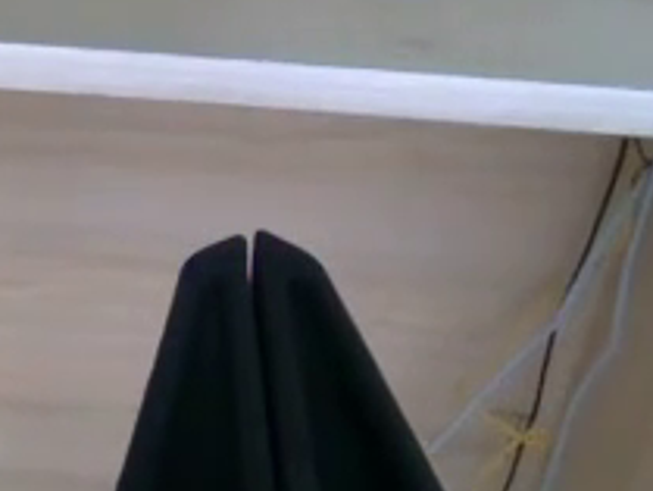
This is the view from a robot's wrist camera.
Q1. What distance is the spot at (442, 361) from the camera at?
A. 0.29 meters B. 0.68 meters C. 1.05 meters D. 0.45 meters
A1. C.

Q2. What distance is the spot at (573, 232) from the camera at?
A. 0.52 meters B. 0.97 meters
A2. B.

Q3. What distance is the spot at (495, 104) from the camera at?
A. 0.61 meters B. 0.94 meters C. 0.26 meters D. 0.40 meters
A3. D.

